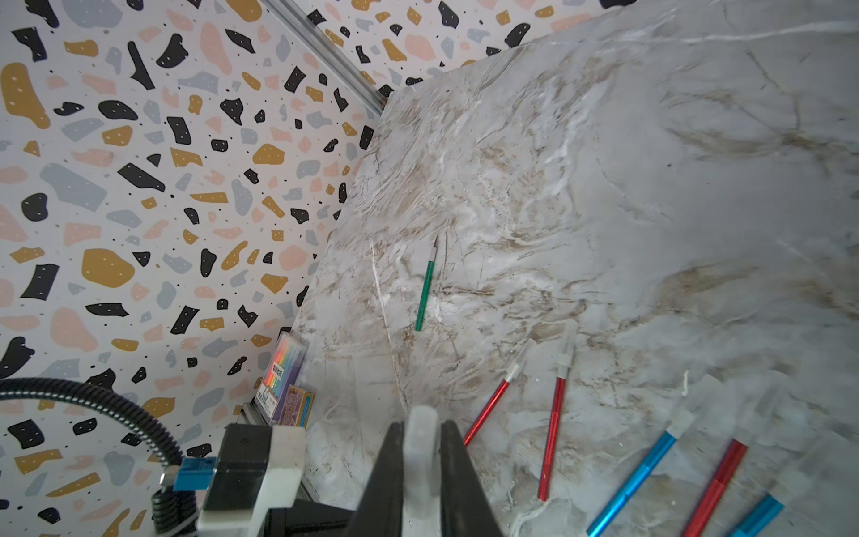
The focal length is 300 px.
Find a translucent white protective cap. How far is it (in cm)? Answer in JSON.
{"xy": [708, 386], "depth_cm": 20.8}
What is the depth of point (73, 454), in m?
0.497
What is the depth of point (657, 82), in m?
0.315
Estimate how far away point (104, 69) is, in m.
0.460
